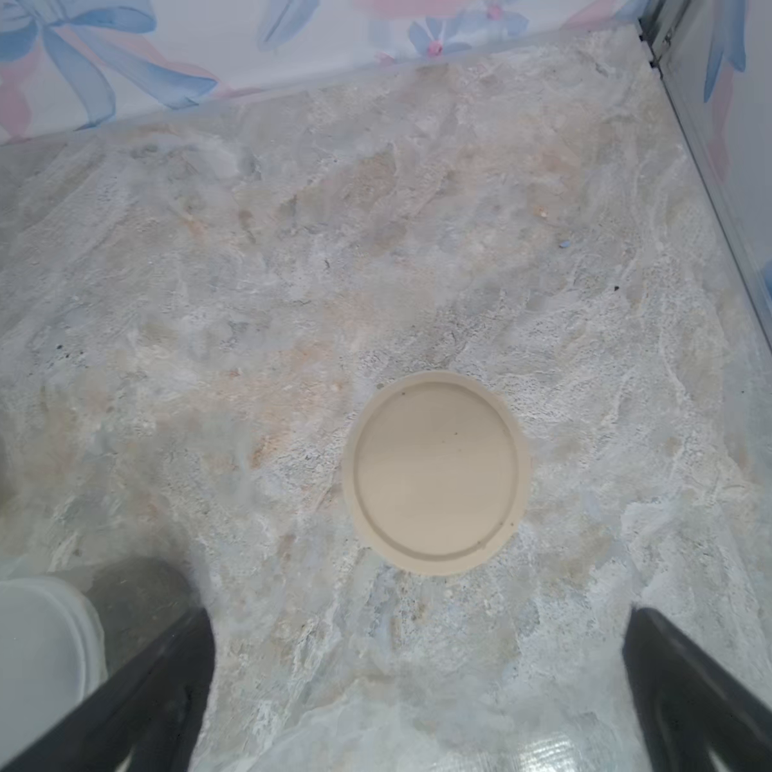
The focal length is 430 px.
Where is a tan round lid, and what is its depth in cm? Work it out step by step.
Pixel: (437, 451)
Opposite edges: (378, 551), (495, 396)
Size in the image = √((495 − 378)² + (551 − 396)²) = 194 px
True size ≈ 7.8 cm
Depth = focal length × true size / size in the image = 430 × 7.8 / 194 = 17.3 cm
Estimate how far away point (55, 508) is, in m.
0.304
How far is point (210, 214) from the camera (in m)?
0.353
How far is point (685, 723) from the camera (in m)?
0.077
